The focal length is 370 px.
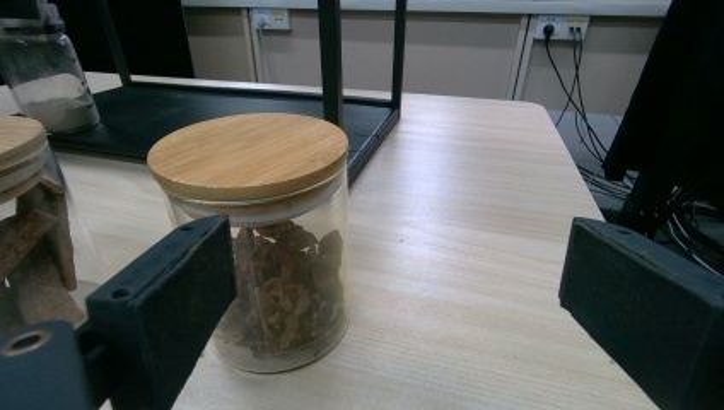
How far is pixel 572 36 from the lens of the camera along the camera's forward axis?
4.506ft

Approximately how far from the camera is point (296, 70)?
1.768 metres

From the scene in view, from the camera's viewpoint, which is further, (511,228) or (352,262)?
(511,228)

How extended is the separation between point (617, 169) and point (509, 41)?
636 millimetres

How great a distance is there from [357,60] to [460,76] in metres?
0.457

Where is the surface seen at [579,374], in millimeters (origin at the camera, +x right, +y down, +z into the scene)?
(89, 68, 149)

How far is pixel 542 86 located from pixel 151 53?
4.936ft

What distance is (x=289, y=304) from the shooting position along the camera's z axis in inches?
5.11

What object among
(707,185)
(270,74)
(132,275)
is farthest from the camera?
(270,74)

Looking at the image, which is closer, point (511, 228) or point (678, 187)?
point (511, 228)

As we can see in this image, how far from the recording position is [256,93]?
0.468 meters

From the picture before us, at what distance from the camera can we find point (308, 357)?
148 mm

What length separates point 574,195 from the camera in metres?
0.275

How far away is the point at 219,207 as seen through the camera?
0.349 ft

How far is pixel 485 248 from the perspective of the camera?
0.720 ft

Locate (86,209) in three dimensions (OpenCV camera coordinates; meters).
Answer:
(-0.192, 0.002, 0.257)

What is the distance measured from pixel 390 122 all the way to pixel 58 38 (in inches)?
12.29
